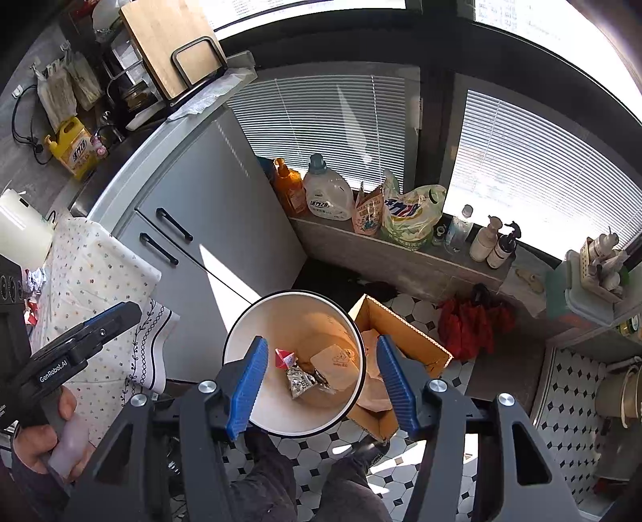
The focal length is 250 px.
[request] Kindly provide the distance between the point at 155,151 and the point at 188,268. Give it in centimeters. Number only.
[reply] 29.0
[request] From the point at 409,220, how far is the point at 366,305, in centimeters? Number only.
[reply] 26.3
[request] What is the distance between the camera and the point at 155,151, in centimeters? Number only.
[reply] 34.1
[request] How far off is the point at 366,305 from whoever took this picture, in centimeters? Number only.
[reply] 67.1
